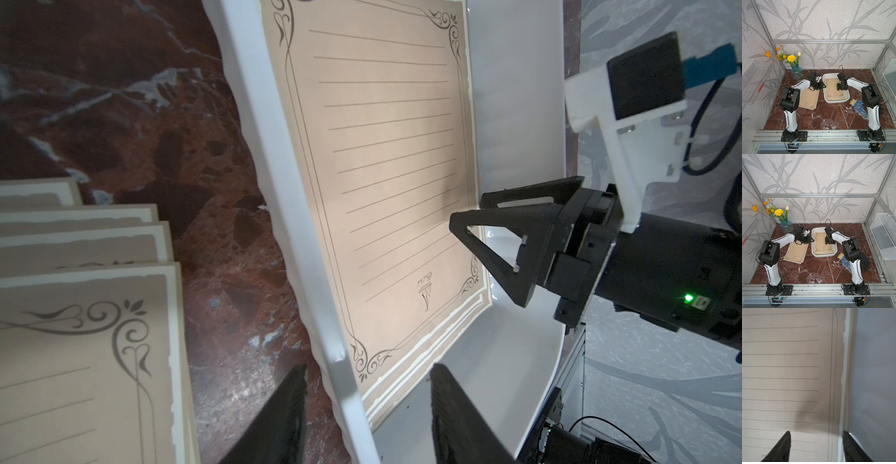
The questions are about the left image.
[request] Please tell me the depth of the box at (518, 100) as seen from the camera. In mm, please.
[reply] It's 227 mm away.
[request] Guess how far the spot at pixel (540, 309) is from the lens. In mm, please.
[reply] Around 270 mm.
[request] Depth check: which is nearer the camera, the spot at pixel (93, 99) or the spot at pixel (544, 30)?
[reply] That would be the spot at pixel (93, 99).
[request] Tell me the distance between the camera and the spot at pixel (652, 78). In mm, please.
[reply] About 130 mm from the camera.
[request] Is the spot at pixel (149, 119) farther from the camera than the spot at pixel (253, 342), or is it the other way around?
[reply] Farther: the spot at pixel (253, 342)
